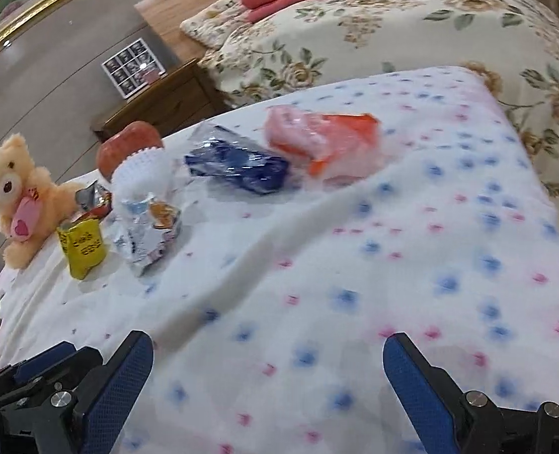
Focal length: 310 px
[request] Let me know the depth of the surface at column 28, row 280.
[reply] About 14.1 inches
[request] Need to know the nearer one: the surface at column 85, row 128 or the surface at column 254, row 291.
[reply] The surface at column 254, row 291
[request] Let me know the depth of the surface at column 142, row 225.
[reply] About 9.1 inches
[request] What distance separates the surface at column 180, row 57 from the camera?
[reply] About 52.7 inches
[request] What's the range from the camera to the surface at column 223, row 13?
[reply] About 53.3 inches
[request] Distance of the surface at column 144, row 169 from the lens?
[reply] About 11.3 inches
